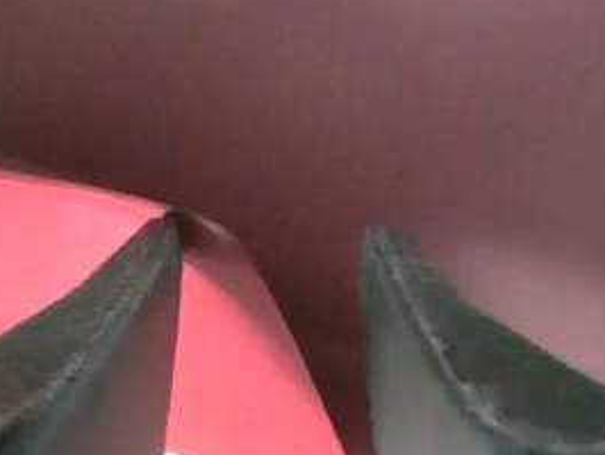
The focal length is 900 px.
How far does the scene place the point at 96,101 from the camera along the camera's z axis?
0.20 metres

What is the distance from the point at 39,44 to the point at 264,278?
7.4 cm

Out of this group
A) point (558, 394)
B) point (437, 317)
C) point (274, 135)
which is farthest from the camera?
point (274, 135)

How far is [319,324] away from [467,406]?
4.61 inches

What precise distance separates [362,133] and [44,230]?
6.5 centimetres

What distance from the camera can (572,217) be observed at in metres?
0.17

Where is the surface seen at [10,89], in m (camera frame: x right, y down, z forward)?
(-0.068, -0.032, 0.205)

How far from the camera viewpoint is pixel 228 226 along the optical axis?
0.20 m

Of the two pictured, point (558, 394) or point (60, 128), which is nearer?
point (558, 394)

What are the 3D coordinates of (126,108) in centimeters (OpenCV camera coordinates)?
(-3.9, -2.7, 19.6)

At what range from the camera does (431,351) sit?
0.307 ft

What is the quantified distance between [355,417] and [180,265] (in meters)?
0.06

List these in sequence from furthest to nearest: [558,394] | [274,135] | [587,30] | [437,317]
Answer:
[274,135], [587,30], [437,317], [558,394]

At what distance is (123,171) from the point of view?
0.657 feet

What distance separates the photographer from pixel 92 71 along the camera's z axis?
196 millimetres

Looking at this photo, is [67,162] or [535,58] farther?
[67,162]

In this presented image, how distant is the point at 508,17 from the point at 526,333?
6.2cm

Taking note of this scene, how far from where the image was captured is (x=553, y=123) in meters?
0.17

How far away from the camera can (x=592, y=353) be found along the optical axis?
0.18 metres

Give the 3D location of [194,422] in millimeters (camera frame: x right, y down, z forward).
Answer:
(-21, 37, 174)

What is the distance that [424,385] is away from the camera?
90 millimetres

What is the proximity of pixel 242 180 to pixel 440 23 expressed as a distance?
5.4 cm

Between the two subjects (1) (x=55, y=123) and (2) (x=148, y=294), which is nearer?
(2) (x=148, y=294)
